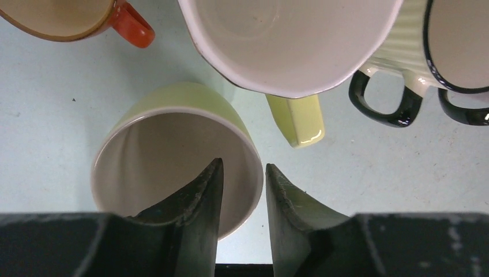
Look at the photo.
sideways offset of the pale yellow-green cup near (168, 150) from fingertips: 6 centimetres left
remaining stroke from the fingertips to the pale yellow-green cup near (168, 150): 4 centimetres
